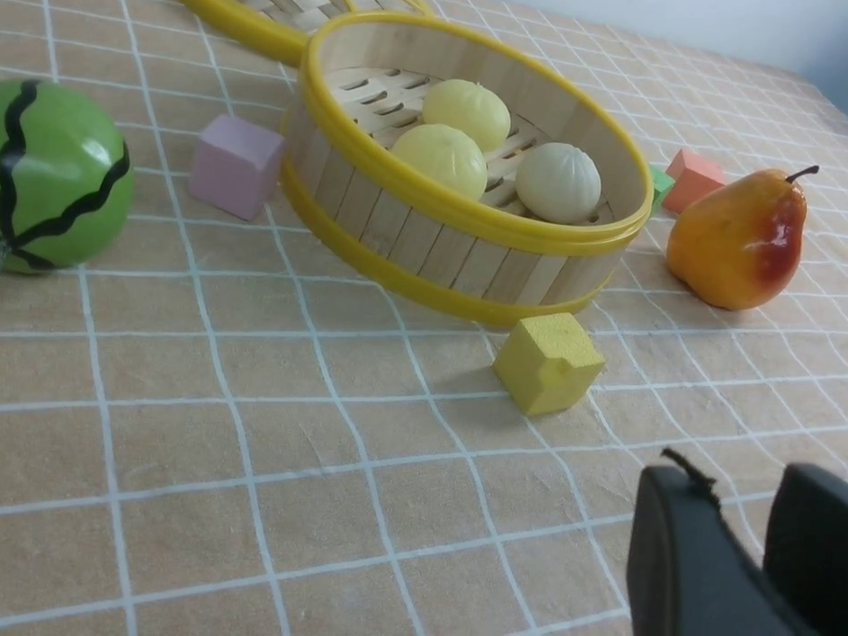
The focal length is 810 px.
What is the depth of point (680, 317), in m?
0.522
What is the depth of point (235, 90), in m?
0.513
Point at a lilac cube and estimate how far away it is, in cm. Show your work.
Location: (236, 160)
Endpoints: (219, 208), (252, 123)
Apparent size = sqrt((252 - 219)**2 + (208 - 123)**2) = 91 px
Actual size ~ 4.7 cm
Depth = focal length * actual size / apparent size = 810 * 4.7 / 91 = 41.8 cm
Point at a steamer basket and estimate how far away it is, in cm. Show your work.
Location: (492, 265)
Endpoints: (297, 89), (619, 257)
Apparent size = sqrt((619 - 297)**2 + (257 - 89)**2) = 363 px
Actual size ~ 19.7 cm
Depth = focal length * actual size / apparent size = 810 * 19.7 / 363 = 44.0 cm
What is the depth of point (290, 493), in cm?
31.6
